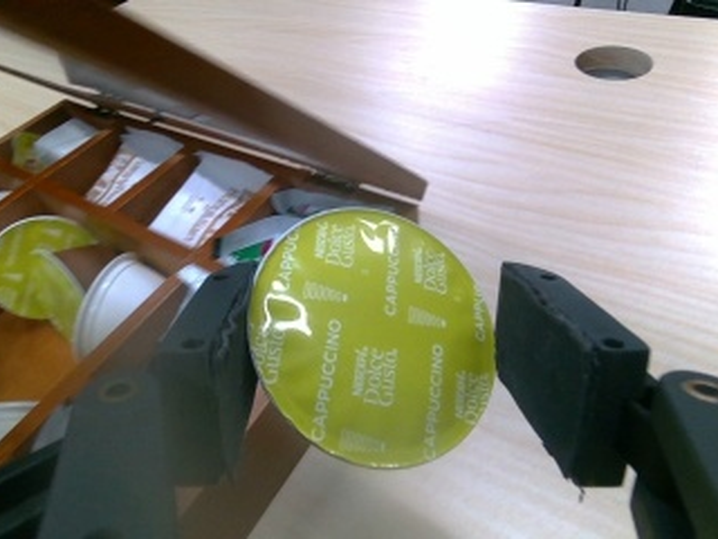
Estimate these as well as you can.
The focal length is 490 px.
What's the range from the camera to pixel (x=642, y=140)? The distance from the camera to pixel (x=642, y=140) is 292 mm.
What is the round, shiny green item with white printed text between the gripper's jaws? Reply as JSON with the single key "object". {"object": "coffee capsule"}
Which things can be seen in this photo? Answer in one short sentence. A dark gripper holds a green-lidded coffee capsule near an open wooden box of capsules and packets on a pale wooden table.
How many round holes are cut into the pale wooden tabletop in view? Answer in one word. One
